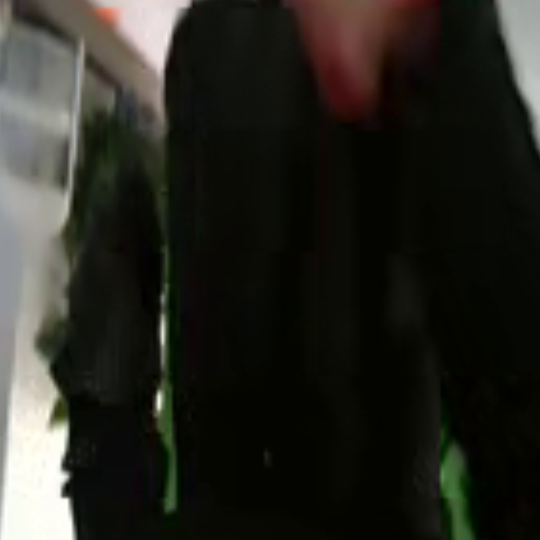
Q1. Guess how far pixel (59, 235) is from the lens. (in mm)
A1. about 2677 mm

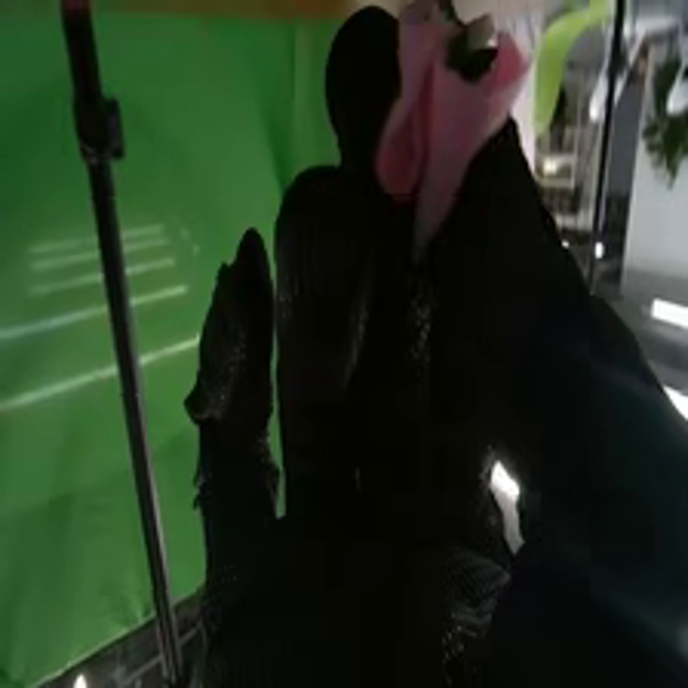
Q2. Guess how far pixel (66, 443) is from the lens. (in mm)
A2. about 1026 mm

